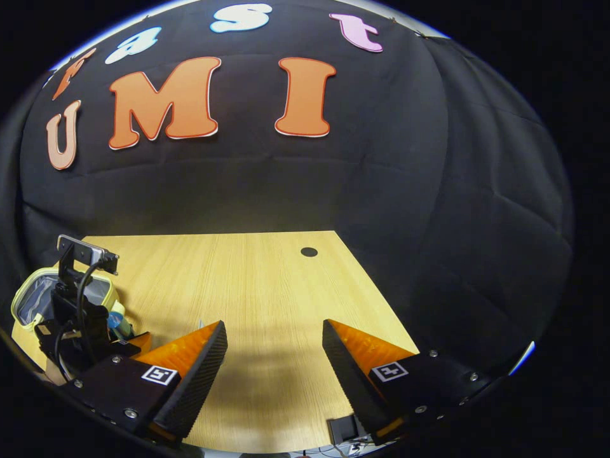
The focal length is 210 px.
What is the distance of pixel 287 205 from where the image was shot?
629 millimetres

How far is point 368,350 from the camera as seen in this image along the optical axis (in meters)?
0.10

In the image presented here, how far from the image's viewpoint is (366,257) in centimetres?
83.4

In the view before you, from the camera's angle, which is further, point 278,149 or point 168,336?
point 278,149

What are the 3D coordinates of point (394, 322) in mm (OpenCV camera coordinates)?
(208, 224, 375)

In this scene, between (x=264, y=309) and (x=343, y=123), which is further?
(x=343, y=123)

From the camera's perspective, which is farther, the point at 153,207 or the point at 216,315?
the point at 153,207

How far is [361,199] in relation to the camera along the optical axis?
0.68 metres

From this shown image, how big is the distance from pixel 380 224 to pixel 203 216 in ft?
2.07

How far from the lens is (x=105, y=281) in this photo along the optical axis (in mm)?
275

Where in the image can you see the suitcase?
(27, 299)

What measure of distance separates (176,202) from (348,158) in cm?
54.3

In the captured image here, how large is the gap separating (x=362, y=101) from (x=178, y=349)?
68.4cm

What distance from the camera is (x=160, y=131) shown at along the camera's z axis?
1.252 feet

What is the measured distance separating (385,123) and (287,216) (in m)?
0.47

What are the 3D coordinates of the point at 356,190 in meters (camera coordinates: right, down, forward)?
(0.174, -0.143, 0.651)

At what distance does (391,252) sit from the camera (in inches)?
29.20

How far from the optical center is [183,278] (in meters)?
0.43
